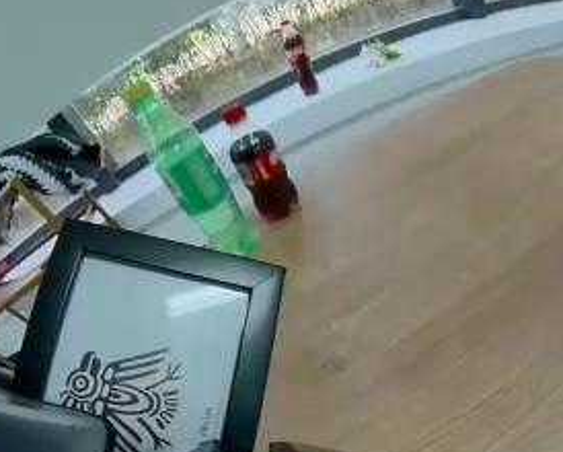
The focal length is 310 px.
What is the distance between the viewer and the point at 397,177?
18.02 inches

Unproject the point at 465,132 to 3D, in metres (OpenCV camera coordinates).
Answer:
(0.303, -0.162, 0.488)

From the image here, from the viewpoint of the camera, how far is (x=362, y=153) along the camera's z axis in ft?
1.781

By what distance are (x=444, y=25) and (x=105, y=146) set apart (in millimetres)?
1565

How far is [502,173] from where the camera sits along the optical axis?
390 mm

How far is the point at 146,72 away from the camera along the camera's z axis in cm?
111.7

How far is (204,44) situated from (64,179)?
750 millimetres

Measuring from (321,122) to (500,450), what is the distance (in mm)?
1017

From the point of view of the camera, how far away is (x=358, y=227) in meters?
0.410

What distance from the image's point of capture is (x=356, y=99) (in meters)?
1.039

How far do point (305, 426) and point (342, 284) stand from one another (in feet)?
0.529

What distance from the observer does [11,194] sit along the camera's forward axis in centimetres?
63.9

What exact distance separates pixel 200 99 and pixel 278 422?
1268mm

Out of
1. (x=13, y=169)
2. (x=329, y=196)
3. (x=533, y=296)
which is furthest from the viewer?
(x=13, y=169)

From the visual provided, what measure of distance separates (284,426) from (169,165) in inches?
11.51

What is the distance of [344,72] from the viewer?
3.747 feet

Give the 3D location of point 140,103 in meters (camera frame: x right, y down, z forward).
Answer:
(-0.141, -0.131, 0.300)

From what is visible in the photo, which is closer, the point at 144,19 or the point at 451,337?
the point at 451,337

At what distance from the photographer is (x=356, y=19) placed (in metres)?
1.255

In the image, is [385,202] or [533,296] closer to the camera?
[533,296]

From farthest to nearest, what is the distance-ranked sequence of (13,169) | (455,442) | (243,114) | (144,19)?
(144,19) → (13,169) → (243,114) → (455,442)

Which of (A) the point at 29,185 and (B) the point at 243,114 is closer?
(B) the point at 243,114

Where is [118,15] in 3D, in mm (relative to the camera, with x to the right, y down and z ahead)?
(-513, -727, 886)
